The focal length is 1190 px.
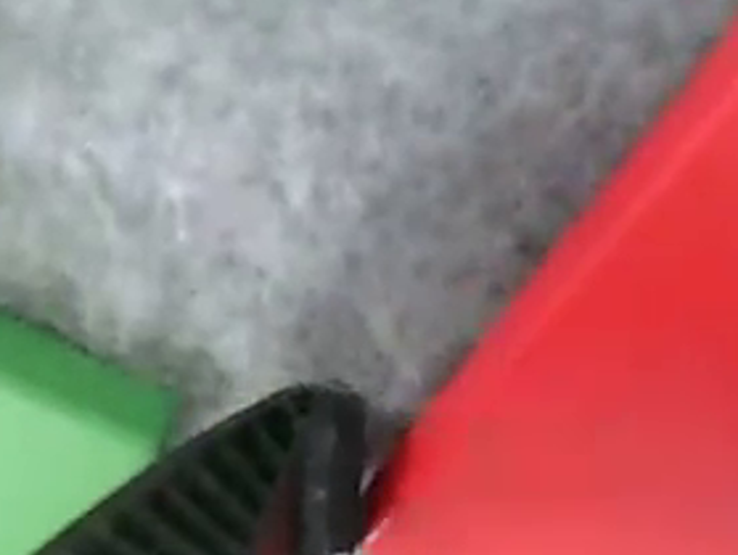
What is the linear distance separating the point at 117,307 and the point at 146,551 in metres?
0.03

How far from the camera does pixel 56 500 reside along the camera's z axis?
11.8 cm

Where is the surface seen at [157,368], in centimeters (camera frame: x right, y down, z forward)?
(-2.0, 0.9, 11.8)

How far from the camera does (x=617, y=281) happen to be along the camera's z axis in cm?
10.2

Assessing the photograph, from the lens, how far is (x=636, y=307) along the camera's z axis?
0.337 ft

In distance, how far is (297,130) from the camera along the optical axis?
103mm

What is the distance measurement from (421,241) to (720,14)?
33 millimetres

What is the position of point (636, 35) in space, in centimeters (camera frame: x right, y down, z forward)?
(2.2, -2.0, 9.7)

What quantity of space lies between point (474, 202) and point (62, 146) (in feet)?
0.12

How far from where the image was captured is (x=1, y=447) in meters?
0.12

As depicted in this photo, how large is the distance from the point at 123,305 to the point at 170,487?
21 millimetres

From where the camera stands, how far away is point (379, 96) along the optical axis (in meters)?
0.10

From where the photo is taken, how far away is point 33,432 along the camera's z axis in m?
0.11

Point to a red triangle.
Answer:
(704, 360)

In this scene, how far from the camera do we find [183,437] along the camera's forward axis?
122mm
